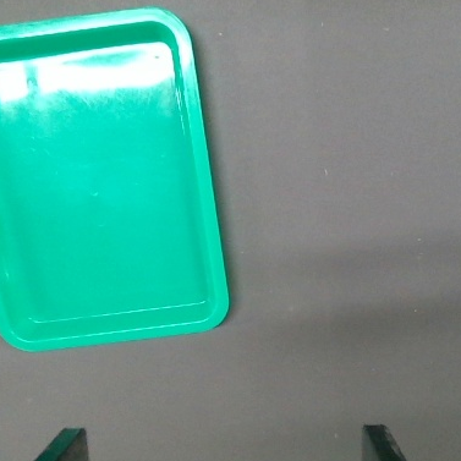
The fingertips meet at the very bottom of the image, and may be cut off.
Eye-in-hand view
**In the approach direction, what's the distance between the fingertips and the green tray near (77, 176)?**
Estimated 35.7 centimeters.

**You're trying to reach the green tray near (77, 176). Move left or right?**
The green tray near (77, 176)? left.

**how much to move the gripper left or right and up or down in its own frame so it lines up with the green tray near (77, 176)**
It's 18.3 centimeters to the left and 14.2 centimeters up.

